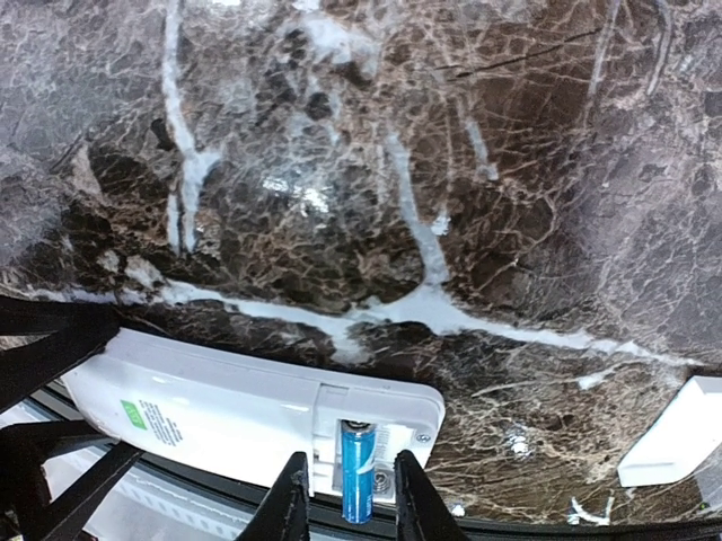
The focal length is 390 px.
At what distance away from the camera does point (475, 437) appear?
0.119 metres

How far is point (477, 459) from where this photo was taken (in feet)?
0.412

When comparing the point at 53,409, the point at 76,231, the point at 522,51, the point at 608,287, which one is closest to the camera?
the point at 522,51

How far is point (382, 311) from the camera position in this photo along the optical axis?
98mm

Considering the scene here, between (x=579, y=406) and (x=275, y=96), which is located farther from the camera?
(x=579, y=406)

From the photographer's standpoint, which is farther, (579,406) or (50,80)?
(579,406)

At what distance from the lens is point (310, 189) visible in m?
0.084

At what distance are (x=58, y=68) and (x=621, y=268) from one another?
158 millimetres

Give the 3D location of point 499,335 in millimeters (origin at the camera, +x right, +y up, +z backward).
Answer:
(39, -17, -96)

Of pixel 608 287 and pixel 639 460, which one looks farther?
pixel 639 460

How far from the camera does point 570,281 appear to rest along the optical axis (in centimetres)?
8.4

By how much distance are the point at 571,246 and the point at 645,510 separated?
0.603 ft

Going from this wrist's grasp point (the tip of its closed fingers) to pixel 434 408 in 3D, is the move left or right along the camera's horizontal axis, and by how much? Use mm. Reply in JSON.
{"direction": "right", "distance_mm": 23}

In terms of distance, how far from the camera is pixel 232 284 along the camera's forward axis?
0.102m

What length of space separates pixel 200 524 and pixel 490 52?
0.970ft

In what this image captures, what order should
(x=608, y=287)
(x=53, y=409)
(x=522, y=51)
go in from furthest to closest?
(x=53, y=409) > (x=608, y=287) > (x=522, y=51)

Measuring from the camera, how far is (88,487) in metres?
0.111

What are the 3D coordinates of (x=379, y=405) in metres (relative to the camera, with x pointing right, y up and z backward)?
(0.008, -0.037, -0.102)

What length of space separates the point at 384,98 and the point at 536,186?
0.121ft

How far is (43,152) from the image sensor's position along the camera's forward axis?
3.54 inches

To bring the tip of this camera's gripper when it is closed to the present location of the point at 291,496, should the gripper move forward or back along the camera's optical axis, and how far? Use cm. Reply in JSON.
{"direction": "back", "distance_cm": 2.3}

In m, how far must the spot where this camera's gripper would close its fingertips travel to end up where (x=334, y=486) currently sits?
0.032

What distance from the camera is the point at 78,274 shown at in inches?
4.46

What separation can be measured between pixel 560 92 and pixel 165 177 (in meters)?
0.093

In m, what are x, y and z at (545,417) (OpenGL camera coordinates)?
(0.064, -0.048, -0.109)

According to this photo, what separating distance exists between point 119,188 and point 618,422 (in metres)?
0.176

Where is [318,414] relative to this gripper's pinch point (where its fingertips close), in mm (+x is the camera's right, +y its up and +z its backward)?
(-9, 12, -8)
